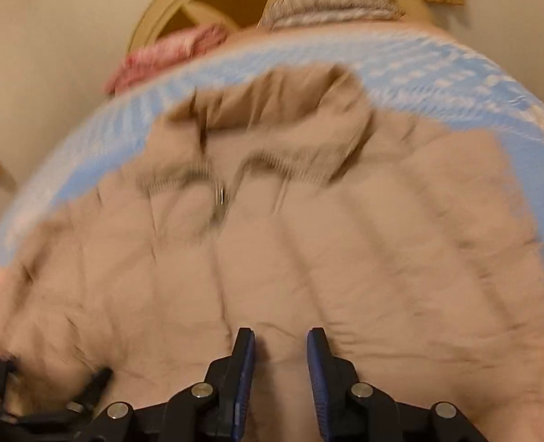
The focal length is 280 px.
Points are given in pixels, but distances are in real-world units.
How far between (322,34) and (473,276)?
92.3 cm

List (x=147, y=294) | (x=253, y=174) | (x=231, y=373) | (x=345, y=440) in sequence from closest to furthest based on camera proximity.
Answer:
(x=345, y=440)
(x=231, y=373)
(x=147, y=294)
(x=253, y=174)

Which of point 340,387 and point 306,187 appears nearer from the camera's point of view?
point 340,387

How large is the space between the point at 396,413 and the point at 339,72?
0.29 meters

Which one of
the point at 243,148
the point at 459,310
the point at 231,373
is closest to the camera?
the point at 231,373

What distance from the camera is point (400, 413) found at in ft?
0.19

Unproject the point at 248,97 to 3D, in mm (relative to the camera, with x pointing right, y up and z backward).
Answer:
(-28, 152, -317)

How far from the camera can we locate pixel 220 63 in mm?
759

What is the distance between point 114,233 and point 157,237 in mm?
62

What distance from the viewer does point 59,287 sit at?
215 millimetres

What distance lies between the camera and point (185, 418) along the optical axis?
0.06 meters

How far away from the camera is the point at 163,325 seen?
0.17 metres

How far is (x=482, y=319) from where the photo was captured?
9.3 centimetres

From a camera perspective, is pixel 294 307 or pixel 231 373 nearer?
pixel 231 373

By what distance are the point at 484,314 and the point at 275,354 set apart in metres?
0.10

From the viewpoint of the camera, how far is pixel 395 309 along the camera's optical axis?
4.79 inches

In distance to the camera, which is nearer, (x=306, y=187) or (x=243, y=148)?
(x=306, y=187)

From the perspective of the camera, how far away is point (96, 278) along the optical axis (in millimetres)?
212

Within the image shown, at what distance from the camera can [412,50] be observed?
0.50 metres

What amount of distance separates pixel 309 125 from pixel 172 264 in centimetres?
17.0

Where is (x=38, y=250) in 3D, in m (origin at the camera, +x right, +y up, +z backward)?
(-0.301, -0.023, -0.266)

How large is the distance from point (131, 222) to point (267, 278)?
0.573 feet

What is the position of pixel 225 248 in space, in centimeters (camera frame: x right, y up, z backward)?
(-3.3, -1.9, -19.7)
